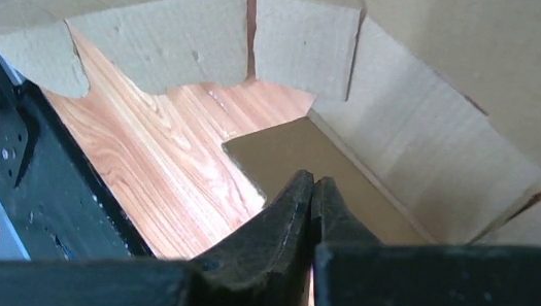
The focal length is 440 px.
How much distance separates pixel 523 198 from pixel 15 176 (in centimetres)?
39.4

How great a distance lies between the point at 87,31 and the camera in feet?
0.709

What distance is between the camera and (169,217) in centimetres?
28.0

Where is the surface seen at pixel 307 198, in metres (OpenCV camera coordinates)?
(0.011, 0.013, 0.125)

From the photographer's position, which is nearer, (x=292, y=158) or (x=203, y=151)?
(x=292, y=158)

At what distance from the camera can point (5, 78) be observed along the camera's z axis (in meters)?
0.403

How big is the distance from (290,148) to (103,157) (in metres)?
0.185

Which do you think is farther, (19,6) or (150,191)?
(150,191)

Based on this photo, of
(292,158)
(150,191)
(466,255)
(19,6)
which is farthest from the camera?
(150,191)

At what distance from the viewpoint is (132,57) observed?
0.225 metres

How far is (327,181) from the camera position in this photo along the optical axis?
0.431ft

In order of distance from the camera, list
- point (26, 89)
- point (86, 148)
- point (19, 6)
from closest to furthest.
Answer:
point (19, 6) < point (86, 148) < point (26, 89)

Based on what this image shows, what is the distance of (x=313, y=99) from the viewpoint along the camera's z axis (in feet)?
0.639

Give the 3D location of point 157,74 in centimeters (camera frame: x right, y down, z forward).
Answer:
(-5.7, -4.0, 23.4)

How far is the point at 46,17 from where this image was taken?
0.685ft

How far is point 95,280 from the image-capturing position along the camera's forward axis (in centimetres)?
3.6

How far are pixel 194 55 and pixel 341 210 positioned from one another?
5.26 inches

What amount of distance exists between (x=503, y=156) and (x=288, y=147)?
0.268 feet

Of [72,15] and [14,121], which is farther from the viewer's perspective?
[14,121]

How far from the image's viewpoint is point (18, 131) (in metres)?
0.387

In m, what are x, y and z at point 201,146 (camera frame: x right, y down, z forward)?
(-0.037, -0.004, 0.251)

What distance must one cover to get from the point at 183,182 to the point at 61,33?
0.326 ft
